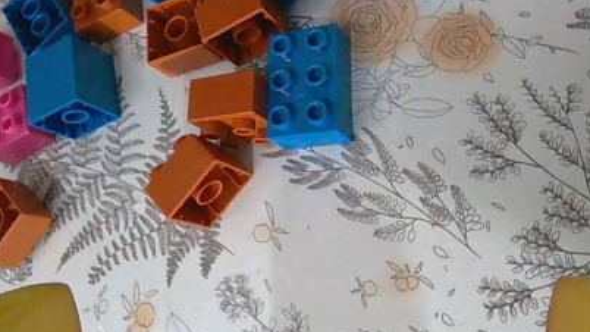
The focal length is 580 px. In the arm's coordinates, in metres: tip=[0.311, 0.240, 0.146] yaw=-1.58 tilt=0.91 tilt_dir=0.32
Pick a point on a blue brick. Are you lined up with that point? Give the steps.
Blue brick: pixel (310, 60)
Spot straight below the gripper: (455, 321)
Offset right in the picture ≈ -0.045 m
Offset up in the picture ≈ 0.104 m
Picture right, in the arm's axes = (cos(yaw), sin(yaw)) = (cos(-1.58), sin(-1.58)) = (-0.009, -1.000)
Picture up, in the arm's axes = (-sin(yaw), cos(yaw)) = (1.000, -0.009)
Move = offset right * picture right + offset up * picture up = -0.045 * (-0.009, -1.000) + 0.104 * (1.000, -0.009) = (0.104, 0.044) m
Goal = tip + move = (0.311, 0.240) + (0.104, 0.044) = (0.415, 0.284) m
Distance to move = sqrt(0.104^2 + 0.044^2) = 0.113 m
Lined up (within 0.02 m)? 0.113 >= 0.02, so no
